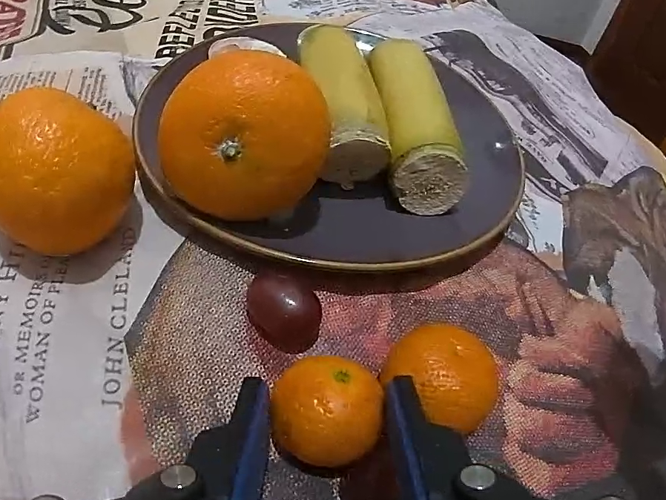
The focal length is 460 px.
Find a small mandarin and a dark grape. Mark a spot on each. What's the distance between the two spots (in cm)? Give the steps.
Small mandarin: pixel (325, 418), depth ≈ 11.3 cm
Dark grape: pixel (282, 306), depth ≈ 14.5 cm
Gap across the image ≈ 3.0 cm
Depth gap = 14.5 − 11.3 = 3.2 cm
Straight-line distance = √(gap across the image² + depth gap²) = √(3.0² + 3.2²) = 4.4 cm
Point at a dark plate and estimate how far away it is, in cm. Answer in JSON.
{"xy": [449, 244], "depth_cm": 18.1}
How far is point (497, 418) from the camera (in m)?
0.143
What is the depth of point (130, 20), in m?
0.297
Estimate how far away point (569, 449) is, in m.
0.138
